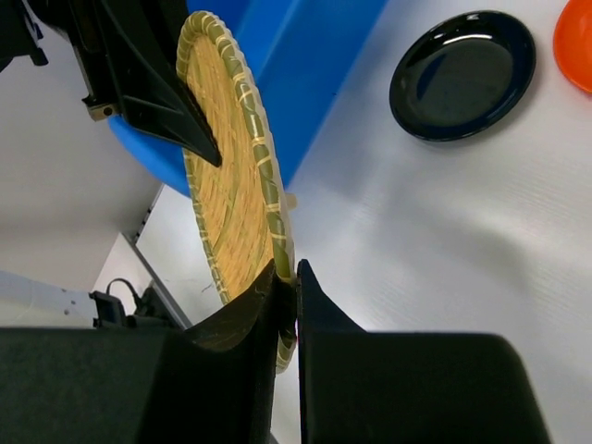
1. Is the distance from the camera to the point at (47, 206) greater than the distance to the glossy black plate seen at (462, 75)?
Yes
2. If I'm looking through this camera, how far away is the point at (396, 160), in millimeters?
424
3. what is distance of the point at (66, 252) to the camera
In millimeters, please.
742
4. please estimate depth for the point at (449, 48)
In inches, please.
16.0
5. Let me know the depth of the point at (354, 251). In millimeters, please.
431
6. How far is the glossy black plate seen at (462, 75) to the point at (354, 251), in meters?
0.228
